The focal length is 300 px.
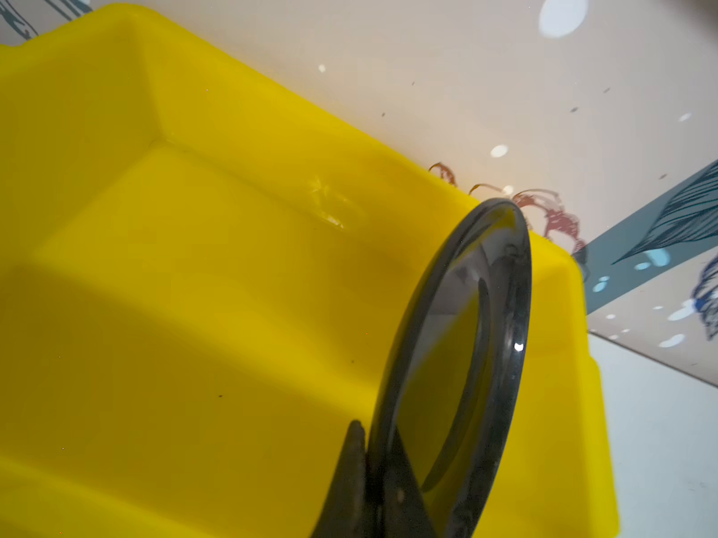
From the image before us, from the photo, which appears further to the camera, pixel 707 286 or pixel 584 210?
pixel 707 286

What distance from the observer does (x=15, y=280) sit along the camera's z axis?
192 mm

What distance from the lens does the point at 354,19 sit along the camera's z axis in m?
0.181

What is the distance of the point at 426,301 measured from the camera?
0.284 feet

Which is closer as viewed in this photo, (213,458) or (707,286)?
(213,458)

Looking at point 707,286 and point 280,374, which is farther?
point 707,286

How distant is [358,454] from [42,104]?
0.741 feet

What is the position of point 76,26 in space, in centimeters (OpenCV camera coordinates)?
(-16.0, -12.9, 17.5)

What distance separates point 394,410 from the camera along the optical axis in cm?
7.8

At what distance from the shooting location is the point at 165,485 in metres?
0.175

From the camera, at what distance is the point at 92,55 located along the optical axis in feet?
0.591

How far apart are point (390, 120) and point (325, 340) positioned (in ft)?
0.537

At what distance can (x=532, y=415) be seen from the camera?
202mm

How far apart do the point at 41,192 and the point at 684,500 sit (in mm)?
572

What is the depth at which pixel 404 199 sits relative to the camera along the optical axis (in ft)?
0.730

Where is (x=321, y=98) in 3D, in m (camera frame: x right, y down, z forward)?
(-0.027, -0.118, 0.223)

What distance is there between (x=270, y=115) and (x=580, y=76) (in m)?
0.200

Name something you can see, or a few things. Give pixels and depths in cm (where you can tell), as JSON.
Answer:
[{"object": "yellow plastic bin", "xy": [151, 303], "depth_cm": 21.1}, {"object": "black plate", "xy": [467, 349]}]
